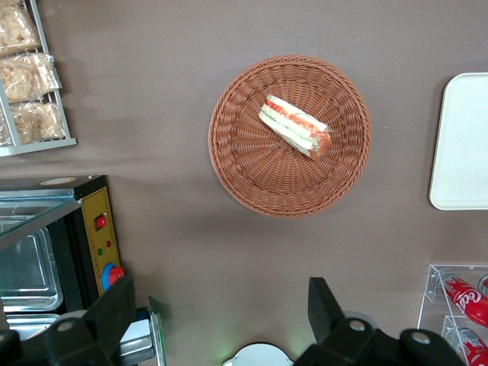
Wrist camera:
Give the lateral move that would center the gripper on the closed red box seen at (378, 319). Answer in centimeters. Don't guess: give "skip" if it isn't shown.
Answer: skip
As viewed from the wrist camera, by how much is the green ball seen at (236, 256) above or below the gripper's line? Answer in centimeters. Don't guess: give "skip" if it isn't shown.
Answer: skip
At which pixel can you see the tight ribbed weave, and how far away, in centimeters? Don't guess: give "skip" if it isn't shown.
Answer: (252, 164), 59.3 cm
